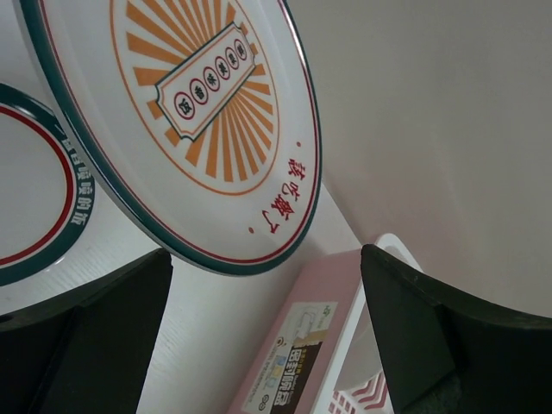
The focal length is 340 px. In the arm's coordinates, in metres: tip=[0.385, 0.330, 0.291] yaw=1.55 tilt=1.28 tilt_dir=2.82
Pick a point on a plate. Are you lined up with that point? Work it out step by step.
Plate: pixel (186, 101)
Spot straight below the gripper: (259, 254)
Gap right in the image ≈ -0.042 m
Gap up in the image ≈ 0.057 m
Image right, in the arm's axes = (cos(yaw), sin(yaw)) = (cos(1.55), sin(1.55)) = (0.021, 1.000)
Image up, in the arm's axes = (-sin(yaw), cos(yaw)) = (-1.000, 0.021)
Move = gap right × image right + gap up × image up = -0.042 × (0.021, 1.000) + 0.057 × (-1.000, 0.021) = (-0.058, -0.041) m
Target = tip + move = (0.385, 0.330) + (-0.058, -0.041) = (0.327, 0.289) m
Length of the move = √((-0.058)² + (-0.041)²) = 0.071 m
Lined up (within 0.02 m)? 0.071 ≥ 0.02, so no
